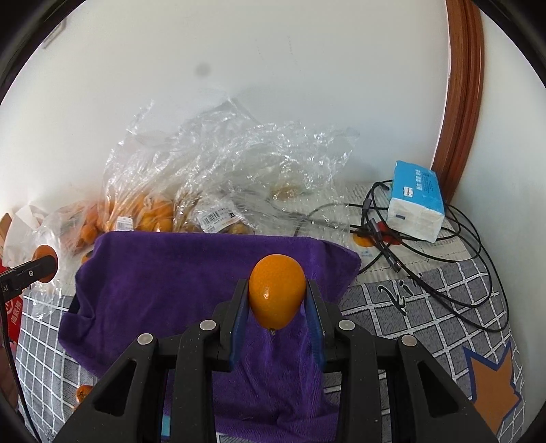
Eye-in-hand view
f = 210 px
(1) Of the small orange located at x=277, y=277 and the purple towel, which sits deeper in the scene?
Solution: purple towel
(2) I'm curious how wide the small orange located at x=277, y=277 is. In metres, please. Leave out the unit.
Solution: 0.030
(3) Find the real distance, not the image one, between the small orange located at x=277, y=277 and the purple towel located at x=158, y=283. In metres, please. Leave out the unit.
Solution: 0.207
